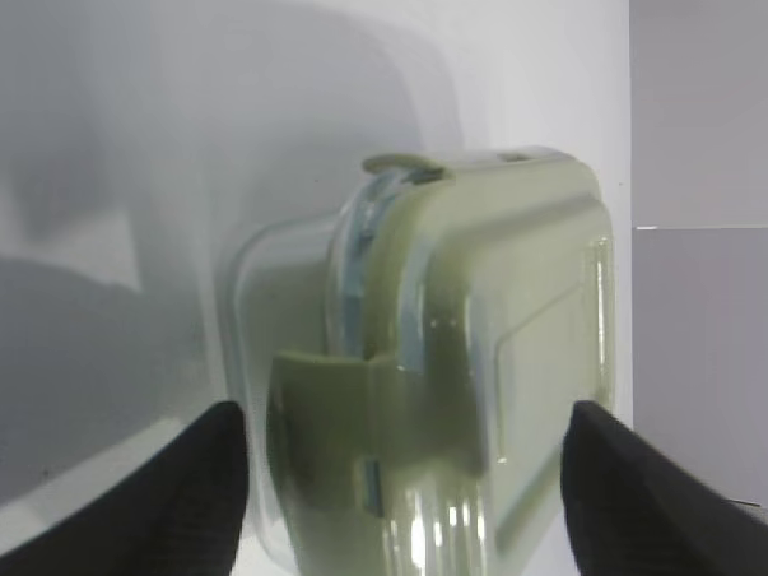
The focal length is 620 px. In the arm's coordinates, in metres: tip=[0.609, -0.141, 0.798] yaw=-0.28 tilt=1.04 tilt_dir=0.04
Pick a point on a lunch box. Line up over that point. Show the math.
Lunch box: pixel (471, 366)
Where the gripper would land: (409, 466)
Error right in the picture ~ 0.005 m
Error up in the picture ~ 0.019 m
Picture right, in the arm's axes = (cos(yaw), sin(yaw)) = (cos(-0.28), sin(-0.28)) = (0.961, -0.276)
Picture up, in the arm's axes = (-sin(yaw), cos(yaw)) = (0.276, 0.961)
Move = error right * picture right + error up * picture up = 0.005 * (0.961, -0.276) + 0.019 * (0.276, 0.961) = (0.010, 0.017) m
Target = tip + move = (0.609, -0.141) + (0.010, 0.017) = (0.619, -0.124) m
Distance to move = sqrt(0.010**2 + 0.017**2) = 0.01972 m
Lined up to begin with (within 0.02 m)? 0.01972 < 0.02, so yes
